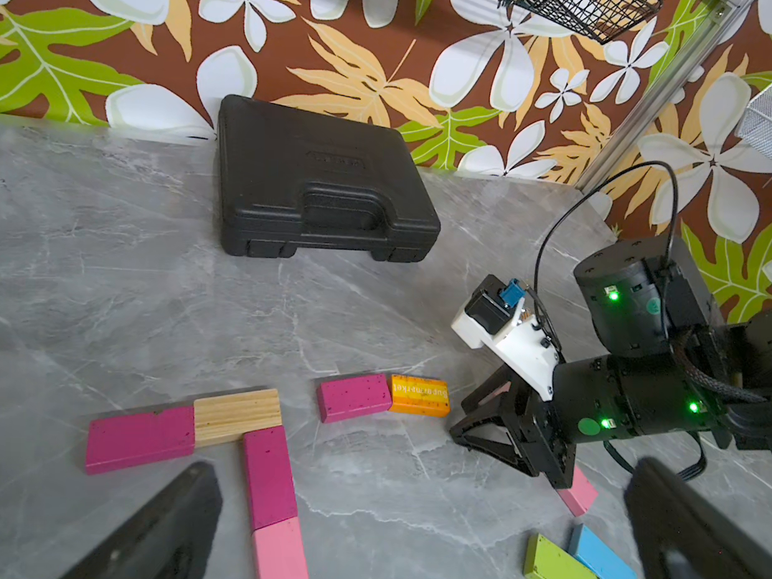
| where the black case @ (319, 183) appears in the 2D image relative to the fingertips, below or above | above |
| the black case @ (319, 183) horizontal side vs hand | left |
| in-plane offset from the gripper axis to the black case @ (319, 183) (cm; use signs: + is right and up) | -11, -5 |
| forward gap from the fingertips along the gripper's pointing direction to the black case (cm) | 36 |
